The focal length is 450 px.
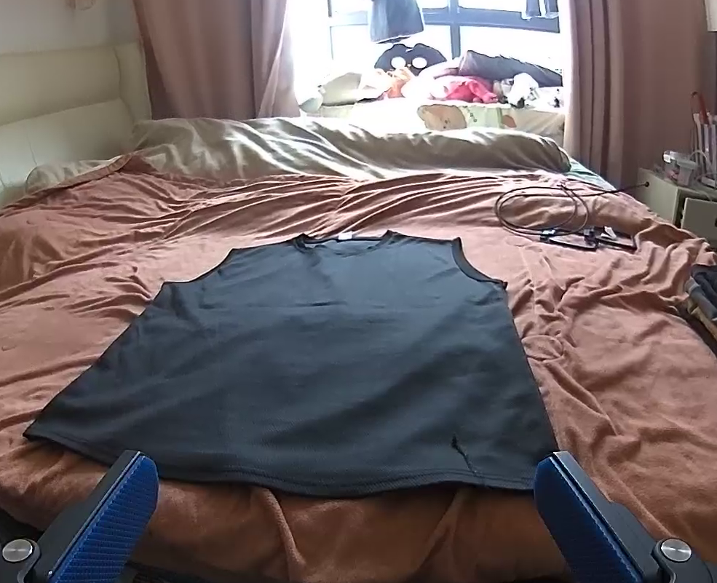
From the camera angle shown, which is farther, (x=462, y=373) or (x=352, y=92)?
(x=352, y=92)

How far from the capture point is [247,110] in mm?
1709

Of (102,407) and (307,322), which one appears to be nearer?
(102,407)

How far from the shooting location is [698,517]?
25.0 centimetres

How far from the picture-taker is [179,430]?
0.34 m

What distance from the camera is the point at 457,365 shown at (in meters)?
0.41

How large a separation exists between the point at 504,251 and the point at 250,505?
1.795 feet

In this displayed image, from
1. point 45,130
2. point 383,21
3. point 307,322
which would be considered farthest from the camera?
point 383,21

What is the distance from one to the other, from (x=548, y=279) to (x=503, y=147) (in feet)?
2.97

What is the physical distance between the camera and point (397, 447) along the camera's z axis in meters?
0.32

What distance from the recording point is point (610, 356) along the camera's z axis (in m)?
0.43

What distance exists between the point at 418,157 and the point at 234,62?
861 mm

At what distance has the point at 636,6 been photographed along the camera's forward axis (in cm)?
133.1

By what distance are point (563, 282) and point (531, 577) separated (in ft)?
1.35

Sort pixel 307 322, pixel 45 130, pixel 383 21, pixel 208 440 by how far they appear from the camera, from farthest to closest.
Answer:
pixel 383 21 > pixel 45 130 > pixel 307 322 > pixel 208 440

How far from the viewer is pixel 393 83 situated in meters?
1.90

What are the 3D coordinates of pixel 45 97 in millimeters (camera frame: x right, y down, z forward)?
(-1043, -684, 1204)

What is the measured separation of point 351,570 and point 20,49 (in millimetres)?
1784

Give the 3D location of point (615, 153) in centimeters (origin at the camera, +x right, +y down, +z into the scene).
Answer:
(103.8, -57.7, 161.8)

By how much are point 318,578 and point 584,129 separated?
1.84 meters

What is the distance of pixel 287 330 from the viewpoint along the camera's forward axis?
0.49 metres

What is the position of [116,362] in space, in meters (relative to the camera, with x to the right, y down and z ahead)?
(-0.252, 0.070, 0.432)
